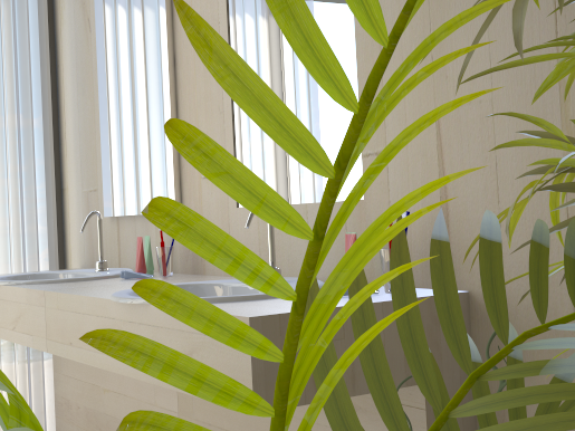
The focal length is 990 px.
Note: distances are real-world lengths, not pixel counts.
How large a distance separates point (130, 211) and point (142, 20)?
69 centimetres

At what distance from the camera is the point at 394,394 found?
59cm

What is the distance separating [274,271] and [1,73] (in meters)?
3.87

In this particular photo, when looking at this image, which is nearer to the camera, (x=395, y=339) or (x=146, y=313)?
(x=395, y=339)

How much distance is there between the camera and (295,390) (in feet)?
1.62

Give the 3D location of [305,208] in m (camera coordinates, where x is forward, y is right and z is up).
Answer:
(2.63, 0.05, 0.02)

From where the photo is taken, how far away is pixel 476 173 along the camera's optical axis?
2.05 m

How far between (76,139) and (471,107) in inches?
95.9

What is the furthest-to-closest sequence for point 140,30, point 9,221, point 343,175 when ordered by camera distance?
point 9,221 → point 140,30 → point 343,175

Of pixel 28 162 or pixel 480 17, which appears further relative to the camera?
pixel 28 162

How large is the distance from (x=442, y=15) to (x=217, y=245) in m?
1.81

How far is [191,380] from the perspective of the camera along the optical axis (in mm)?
421

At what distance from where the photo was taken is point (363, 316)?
0.63 metres

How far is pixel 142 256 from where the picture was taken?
323 centimetres

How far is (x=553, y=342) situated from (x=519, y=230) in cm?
139

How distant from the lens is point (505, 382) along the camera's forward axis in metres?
1.79

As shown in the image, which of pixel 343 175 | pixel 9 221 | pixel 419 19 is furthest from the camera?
pixel 9 221

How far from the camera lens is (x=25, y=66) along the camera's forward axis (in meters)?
4.13

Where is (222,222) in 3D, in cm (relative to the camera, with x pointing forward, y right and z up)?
(304, -20, -2)

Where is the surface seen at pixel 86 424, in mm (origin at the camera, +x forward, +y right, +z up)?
(3768, -755, -785)

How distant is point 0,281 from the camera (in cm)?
324

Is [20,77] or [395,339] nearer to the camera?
[395,339]

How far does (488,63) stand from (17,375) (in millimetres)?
2788
